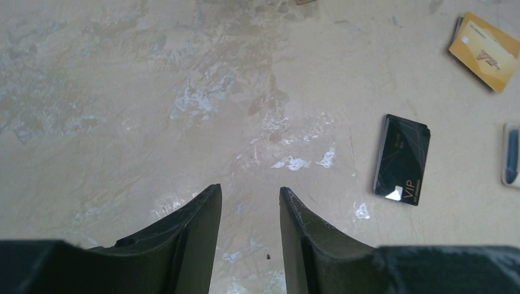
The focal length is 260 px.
Roughly how far is the black credit card near (x=405, y=139) from the orange-yellow card near (x=486, y=49) in the actual scene? (in cm) -> 17 cm
how long is the thing, the black credit card near (x=405, y=139)
(in cm) -> 9 cm
